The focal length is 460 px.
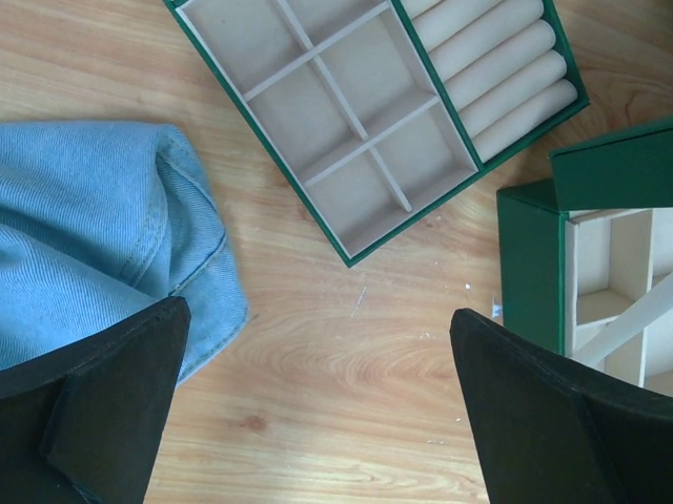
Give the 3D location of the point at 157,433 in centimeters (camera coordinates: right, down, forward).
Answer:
(-4.9, 4.9, 12.1)

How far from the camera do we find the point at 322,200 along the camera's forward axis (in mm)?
247

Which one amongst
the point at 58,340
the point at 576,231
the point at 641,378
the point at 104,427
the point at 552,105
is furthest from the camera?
the point at 641,378

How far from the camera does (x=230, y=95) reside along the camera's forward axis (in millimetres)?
209

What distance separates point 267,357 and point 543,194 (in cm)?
18.4

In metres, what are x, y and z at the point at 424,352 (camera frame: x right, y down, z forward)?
(0.057, 0.066, 0.299)

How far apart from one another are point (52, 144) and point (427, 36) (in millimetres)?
180

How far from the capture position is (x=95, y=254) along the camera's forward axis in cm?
19.9

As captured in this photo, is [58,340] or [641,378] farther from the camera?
[641,378]

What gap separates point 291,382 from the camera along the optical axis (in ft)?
0.941

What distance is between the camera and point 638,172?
0.169 meters

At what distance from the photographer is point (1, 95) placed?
0.205 metres

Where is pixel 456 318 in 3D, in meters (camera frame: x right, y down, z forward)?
(0.038, 0.021, 0.144)

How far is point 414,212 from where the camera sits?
245mm

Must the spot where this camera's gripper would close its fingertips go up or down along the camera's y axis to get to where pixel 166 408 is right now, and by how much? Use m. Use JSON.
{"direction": "down", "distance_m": 0.025}

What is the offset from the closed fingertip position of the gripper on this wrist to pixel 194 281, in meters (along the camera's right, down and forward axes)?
(-0.067, -0.005, 0.081)

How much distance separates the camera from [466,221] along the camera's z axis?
0.276m

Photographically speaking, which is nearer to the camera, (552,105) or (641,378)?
(552,105)

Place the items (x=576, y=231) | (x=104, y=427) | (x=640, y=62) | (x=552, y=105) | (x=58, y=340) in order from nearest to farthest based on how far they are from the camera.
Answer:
1. (x=104, y=427)
2. (x=58, y=340)
3. (x=576, y=231)
4. (x=552, y=105)
5. (x=640, y=62)

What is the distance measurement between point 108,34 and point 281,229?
0.126m

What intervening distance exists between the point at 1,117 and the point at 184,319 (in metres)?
0.153

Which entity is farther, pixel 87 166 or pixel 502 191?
pixel 502 191

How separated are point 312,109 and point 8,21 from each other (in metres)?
0.143

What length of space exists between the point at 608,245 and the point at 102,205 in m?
0.291

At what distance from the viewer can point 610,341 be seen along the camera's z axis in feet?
0.681

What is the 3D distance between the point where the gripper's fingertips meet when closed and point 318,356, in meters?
0.143

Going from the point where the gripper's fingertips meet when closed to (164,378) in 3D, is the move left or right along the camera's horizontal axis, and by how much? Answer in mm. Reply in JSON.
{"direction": "left", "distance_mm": 43}
